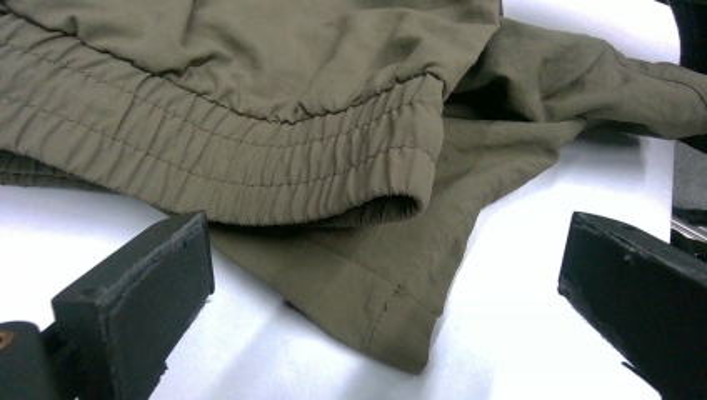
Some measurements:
* **point <372, 232> / the flat hem at <376, 307> distance:** 1.2 inches
* **point <55, 245> depth estimate:** 5.1 inches
* **the flat hem at <376, 307> camera distance:** 5.3 inches
